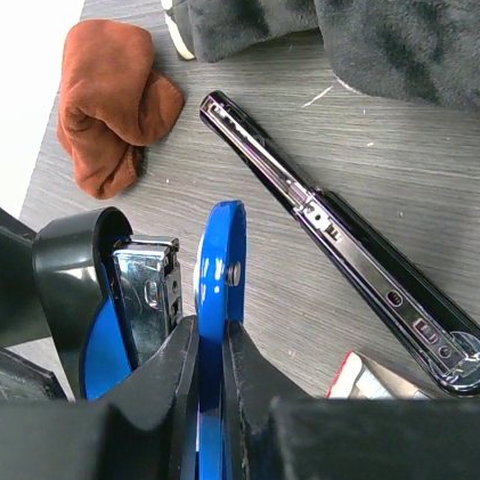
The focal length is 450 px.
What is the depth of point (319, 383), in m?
0.289
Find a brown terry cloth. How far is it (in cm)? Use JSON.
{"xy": [121, 105], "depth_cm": 38.7}
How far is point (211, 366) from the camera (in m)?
0.121
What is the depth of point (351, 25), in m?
0.189
